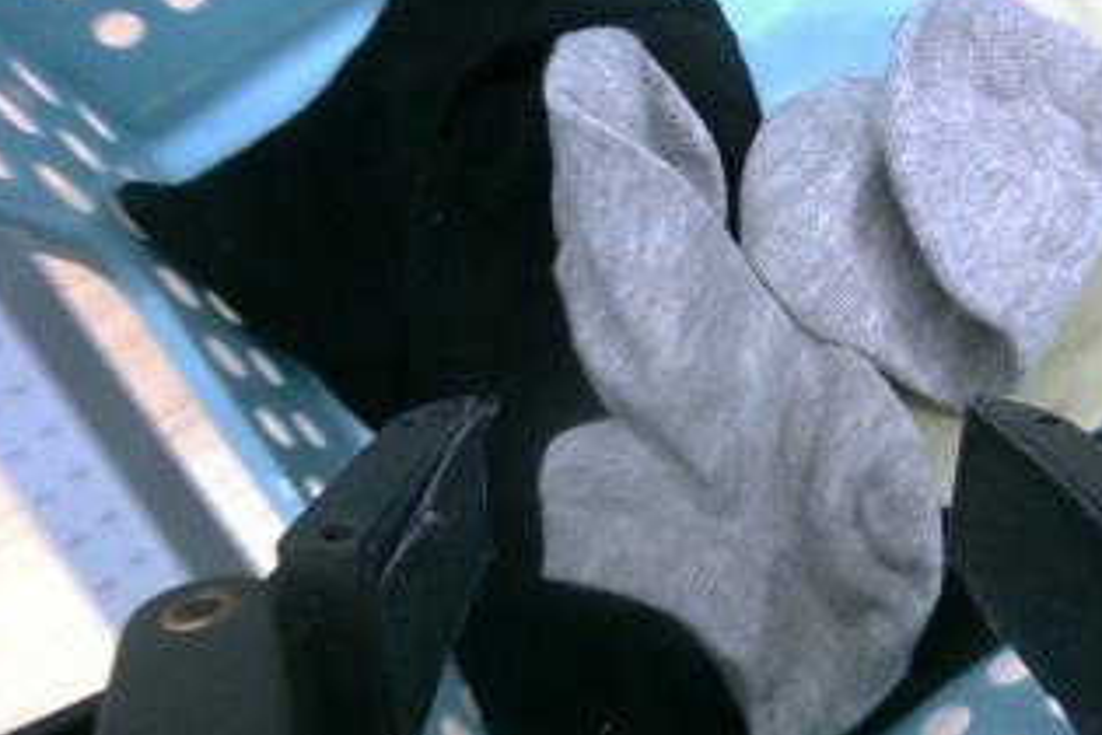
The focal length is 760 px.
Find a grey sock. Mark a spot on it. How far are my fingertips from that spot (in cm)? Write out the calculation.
Where the fingertips would meet: pixel (712, 449), depth ≈ 11.4 cm
Grey sock: pixel (1005, 141), depth ≈ 15.9 cm
Ahead = object depth − fingertip depth = 15.9 − 11.4 = 4.5 cm
Right of the fingertips ≈ 6.6 cm
Down from the fingertips ≈ -6.2 cm
Distance = √(ahead² + right² + down²) = √(4.5² + 6.6² + (-6.2)²) = 10.1 cm
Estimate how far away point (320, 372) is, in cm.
15.4
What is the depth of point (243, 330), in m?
0.14
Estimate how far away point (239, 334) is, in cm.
14.1
